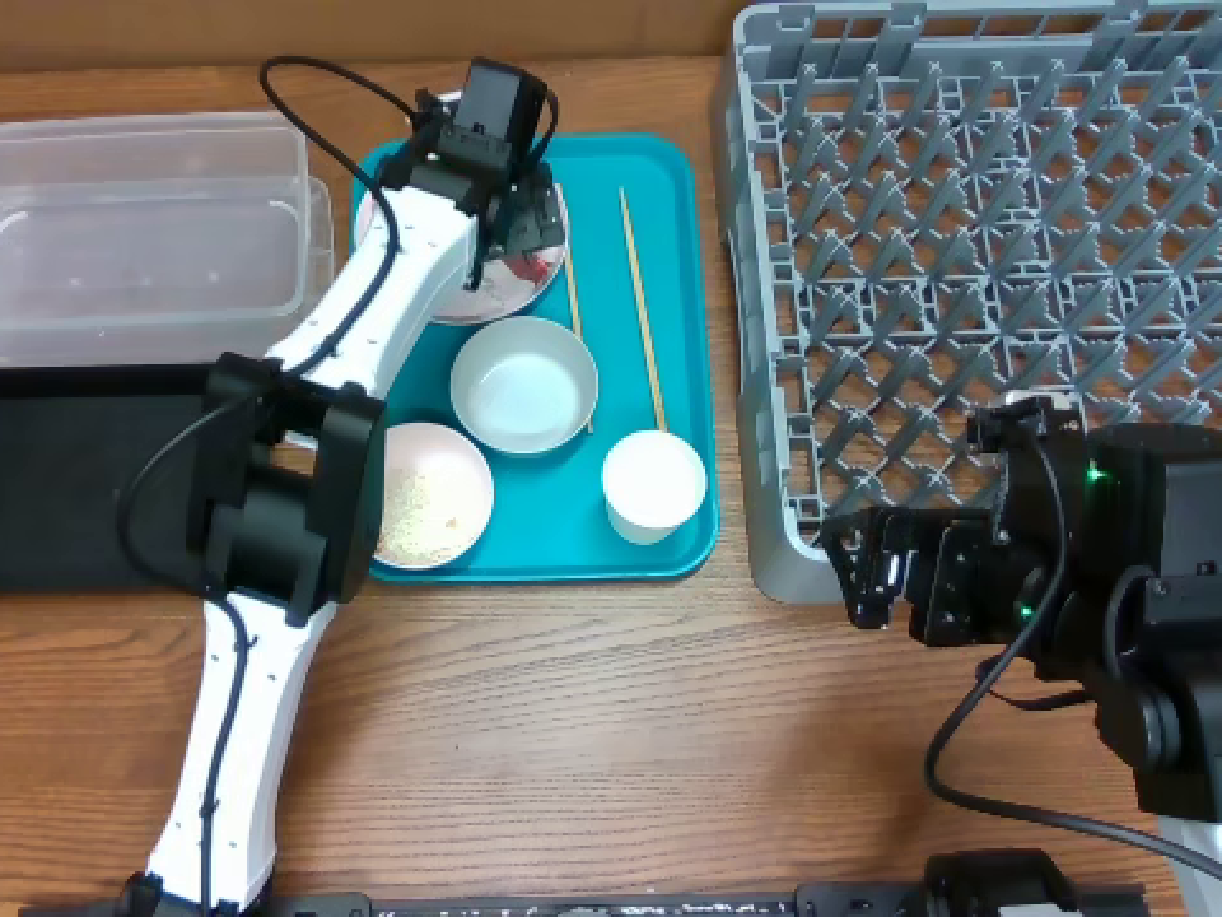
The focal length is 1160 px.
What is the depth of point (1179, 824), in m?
0.447
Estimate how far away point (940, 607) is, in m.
0.589
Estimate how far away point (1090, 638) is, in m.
0.517
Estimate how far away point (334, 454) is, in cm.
58.0
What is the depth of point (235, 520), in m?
0.610
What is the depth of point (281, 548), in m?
0.607
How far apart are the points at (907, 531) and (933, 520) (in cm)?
1.5
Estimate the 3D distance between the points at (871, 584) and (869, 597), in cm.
0.7
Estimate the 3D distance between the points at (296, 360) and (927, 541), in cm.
33.3
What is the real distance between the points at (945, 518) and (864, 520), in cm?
4.0
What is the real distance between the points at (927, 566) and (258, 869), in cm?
41.8
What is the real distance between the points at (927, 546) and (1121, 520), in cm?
10.5
